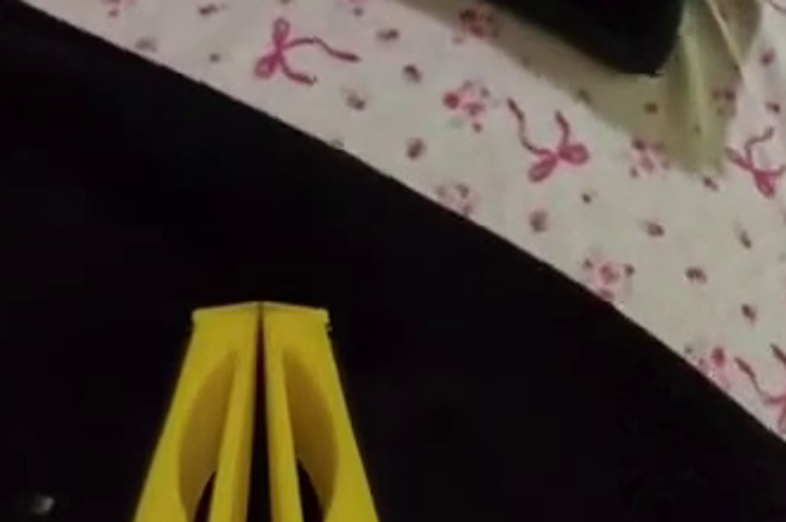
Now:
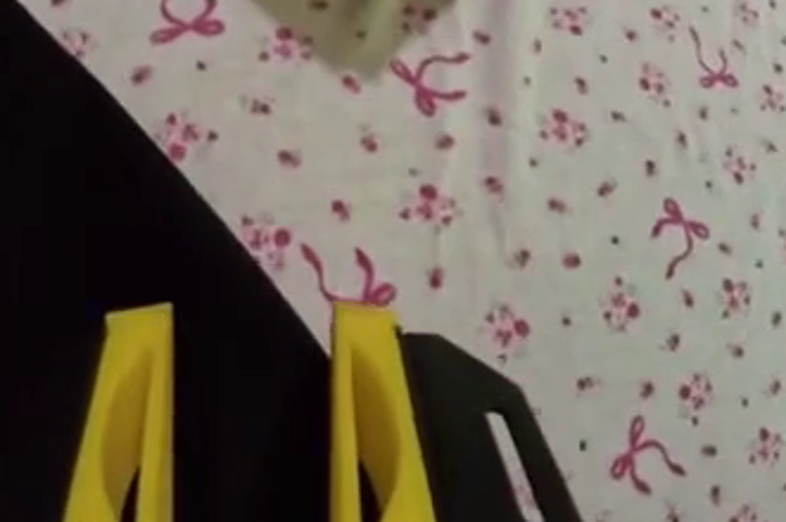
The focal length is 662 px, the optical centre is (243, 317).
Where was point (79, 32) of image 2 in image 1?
[458, 184]
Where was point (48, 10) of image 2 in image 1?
[412, 164]
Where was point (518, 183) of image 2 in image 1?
out of view
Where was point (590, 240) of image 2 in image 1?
out of view
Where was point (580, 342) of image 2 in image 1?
out of view
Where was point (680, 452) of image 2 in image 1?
out of view
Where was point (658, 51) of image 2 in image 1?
out of view
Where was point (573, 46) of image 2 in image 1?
out of view
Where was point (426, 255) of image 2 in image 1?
out of view
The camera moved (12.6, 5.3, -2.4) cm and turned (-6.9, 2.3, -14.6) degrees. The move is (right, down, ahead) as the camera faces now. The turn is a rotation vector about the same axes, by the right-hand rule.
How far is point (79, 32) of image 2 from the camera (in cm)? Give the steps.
Match in image 1: (458, 184)
Lens distortion: too large to triangulate
Depth: about 21.5 cm
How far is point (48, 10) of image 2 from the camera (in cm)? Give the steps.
Match in image 1: (412, 164)
Lens distortion: too large to triangulate
Depth: about 21.6 cm
